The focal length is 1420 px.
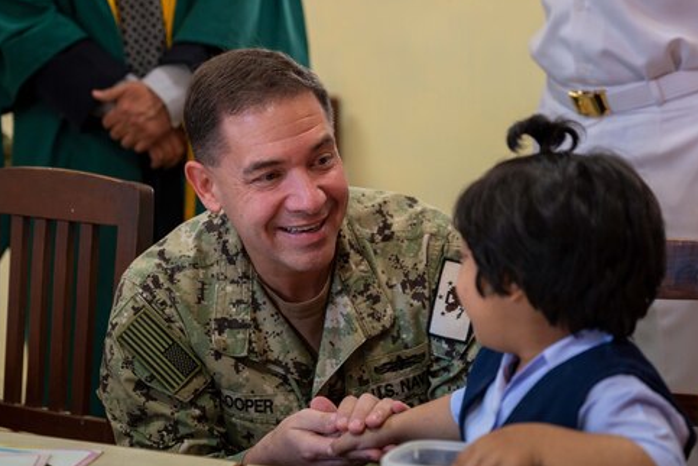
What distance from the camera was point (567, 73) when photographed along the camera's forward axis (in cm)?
257

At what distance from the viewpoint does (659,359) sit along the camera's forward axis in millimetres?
2502

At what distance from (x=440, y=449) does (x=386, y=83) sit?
10.3 feet

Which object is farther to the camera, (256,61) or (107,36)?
(107,36)

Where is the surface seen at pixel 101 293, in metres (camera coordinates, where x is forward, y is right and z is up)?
(2.93, -0.51, -0.12)

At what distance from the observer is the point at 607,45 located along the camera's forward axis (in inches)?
98.4

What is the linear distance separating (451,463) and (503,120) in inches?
119

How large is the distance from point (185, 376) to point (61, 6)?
1333mm

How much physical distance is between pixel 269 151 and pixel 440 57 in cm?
256

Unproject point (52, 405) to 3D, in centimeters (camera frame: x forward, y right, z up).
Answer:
(216, -45, -26)

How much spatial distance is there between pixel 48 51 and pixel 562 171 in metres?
1.75

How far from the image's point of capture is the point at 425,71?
440 centimetres

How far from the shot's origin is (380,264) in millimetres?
2011

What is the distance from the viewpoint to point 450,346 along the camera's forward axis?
1.95 m

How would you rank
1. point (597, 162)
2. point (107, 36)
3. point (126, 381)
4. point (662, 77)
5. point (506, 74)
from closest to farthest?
point (597, 162) < point (126, 381) < point (662, 77) < point (107, 36) < point (506, 74)

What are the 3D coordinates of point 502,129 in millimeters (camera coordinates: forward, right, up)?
(4335, 470, 317)

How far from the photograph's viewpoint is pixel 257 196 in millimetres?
1910

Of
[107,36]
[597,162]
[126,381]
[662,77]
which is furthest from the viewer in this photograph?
[107,36]

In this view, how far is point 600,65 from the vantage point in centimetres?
252

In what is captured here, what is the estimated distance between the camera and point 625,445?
1.29 m

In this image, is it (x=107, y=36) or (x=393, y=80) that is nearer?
(x=107, y=36)

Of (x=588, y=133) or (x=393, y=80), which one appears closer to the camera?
(x=588, y=133)

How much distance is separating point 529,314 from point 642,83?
3.89 ft
